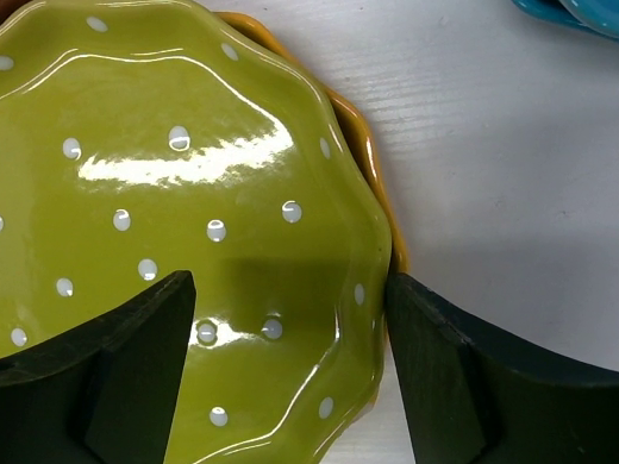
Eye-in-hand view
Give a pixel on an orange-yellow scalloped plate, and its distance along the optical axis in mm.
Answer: (361, 125), 155 mm
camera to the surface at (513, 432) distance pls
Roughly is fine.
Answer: Roughly 65 mm.
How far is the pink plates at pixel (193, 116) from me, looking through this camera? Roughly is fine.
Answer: I don't see any pink plates in this image.
